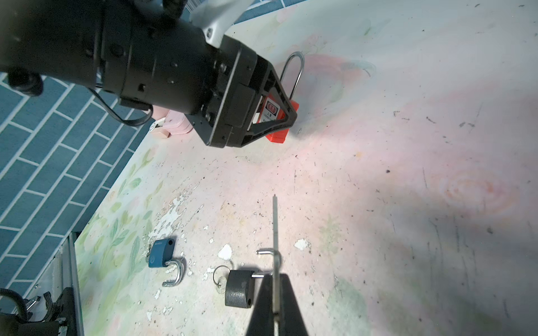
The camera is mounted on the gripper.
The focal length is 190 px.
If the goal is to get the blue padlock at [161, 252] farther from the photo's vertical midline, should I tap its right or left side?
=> right
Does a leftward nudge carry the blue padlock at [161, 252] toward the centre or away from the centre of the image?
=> away from the centre
